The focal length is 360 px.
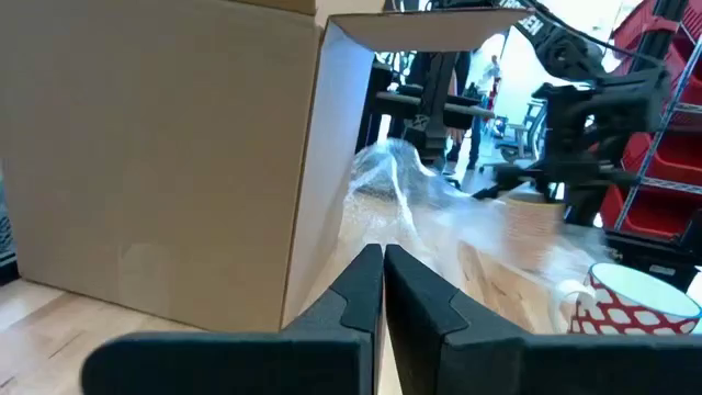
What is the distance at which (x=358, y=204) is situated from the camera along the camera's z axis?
0.647 meters

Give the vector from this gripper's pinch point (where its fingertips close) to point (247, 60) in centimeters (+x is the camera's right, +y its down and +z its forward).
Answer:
(-8.3, -11.6, 13.3)

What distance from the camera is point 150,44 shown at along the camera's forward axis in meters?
0.248

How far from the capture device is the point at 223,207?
0.938ft

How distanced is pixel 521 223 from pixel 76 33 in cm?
58.1

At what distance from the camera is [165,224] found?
300mm

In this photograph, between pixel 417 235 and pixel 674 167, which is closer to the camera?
pixel 417 235

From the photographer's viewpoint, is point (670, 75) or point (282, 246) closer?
point (282, 246)

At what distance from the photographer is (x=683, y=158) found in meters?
1.016

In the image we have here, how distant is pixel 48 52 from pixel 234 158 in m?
0.156

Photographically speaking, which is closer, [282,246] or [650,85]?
[282,246]

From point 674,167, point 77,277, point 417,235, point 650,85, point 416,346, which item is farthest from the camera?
point 674,167

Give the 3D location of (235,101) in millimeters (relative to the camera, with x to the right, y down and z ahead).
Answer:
(-85, -72, 254)

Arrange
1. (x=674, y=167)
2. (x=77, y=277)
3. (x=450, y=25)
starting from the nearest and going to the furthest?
(x=450, y=25) < (x=77, y=277) < (x=674, y=167)

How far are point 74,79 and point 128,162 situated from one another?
71 millimetres

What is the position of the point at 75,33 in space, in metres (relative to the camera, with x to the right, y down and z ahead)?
(-0.201, -0.121, 0.253)

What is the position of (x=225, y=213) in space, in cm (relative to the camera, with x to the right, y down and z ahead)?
(-10.4, 1.0, 28.8)

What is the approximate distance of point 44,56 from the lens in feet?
0.861

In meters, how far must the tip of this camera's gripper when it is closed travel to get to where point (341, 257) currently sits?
0.375

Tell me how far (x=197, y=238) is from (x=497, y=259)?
1.432 feet

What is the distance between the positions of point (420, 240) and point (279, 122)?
0.370 metres

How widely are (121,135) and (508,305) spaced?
455mm

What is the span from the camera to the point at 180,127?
0.874 ft

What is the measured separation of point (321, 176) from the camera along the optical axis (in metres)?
0.329

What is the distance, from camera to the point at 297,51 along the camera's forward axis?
0.237 metres

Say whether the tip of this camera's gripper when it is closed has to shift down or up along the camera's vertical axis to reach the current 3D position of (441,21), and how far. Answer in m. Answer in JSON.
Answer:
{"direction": "up", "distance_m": 0.146}

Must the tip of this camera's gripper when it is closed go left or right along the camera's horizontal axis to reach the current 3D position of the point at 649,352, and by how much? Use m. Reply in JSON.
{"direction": "right", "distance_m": 0.019}
